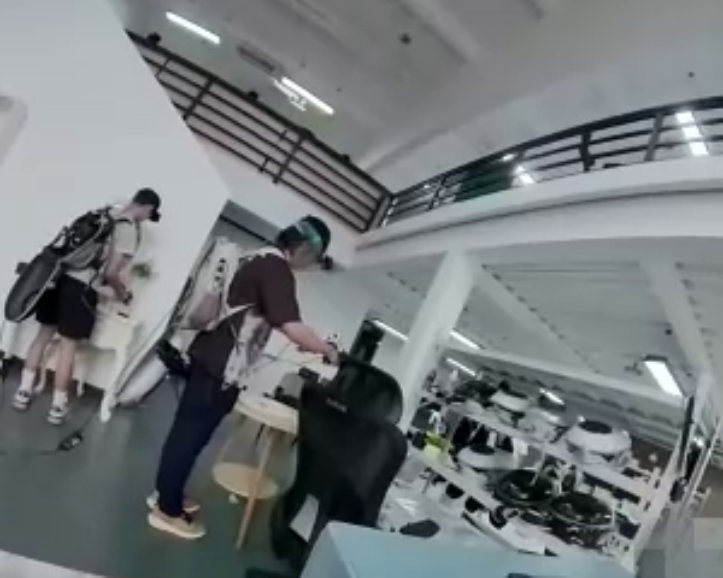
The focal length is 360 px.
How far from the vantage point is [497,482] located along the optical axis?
70.11 inches

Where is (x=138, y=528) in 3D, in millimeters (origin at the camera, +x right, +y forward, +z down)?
(-1115, 1362, 1038)

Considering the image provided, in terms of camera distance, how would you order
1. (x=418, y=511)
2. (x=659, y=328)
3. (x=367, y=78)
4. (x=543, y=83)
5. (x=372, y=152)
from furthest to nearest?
(x=372, y=152) → (x=367, y=78) → (x=543, y=83) → (x=659, y=328) → (x=418, y=511)

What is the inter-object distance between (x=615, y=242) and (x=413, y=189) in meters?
3.656

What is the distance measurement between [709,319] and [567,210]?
1.500 meters

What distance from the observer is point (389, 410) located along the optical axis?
1.075 meters

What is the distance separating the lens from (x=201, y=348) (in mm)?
1593

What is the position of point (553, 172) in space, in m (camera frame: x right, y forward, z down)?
(1.735, 3.221, -1.189)

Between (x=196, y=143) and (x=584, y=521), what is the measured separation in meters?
3.855

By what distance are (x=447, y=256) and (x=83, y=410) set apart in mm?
3154

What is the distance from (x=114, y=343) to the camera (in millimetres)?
2511

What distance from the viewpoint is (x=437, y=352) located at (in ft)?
9.411

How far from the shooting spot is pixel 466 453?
2133 mm

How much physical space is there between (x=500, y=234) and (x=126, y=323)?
2838 mm

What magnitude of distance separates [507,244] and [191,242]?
2502 mm

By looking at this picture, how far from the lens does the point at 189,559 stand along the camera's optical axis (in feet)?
4.212

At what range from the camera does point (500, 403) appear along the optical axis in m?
2.071

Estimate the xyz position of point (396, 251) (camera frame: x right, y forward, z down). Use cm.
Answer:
(37.7, 410.3, -41.8)

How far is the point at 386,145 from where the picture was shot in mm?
7334

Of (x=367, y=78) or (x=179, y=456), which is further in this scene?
(x=367, y=78)

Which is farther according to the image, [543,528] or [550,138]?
[550,138]

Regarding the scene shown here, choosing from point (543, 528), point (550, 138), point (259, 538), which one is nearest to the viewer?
point (543, 528)

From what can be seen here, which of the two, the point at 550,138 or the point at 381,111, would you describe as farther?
the point at 381,111
